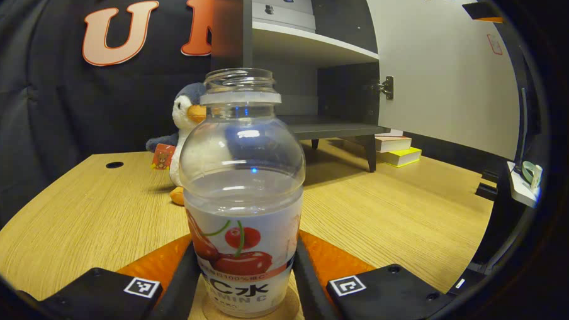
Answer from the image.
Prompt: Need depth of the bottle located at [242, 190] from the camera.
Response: Its depth is about 3.3in.

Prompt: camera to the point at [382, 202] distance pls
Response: That's 14.1in.

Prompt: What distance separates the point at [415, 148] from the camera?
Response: I'd say 23.6in.

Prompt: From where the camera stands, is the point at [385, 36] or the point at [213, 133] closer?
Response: The point at [213, 133], it seems.

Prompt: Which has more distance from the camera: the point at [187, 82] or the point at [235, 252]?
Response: The point at [187, 82] is further away.

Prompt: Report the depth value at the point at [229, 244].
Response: I'd say 3.3in.

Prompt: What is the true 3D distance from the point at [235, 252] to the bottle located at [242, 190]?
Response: Looks like 1.4in.

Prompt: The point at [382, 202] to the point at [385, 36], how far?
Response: 16.7in

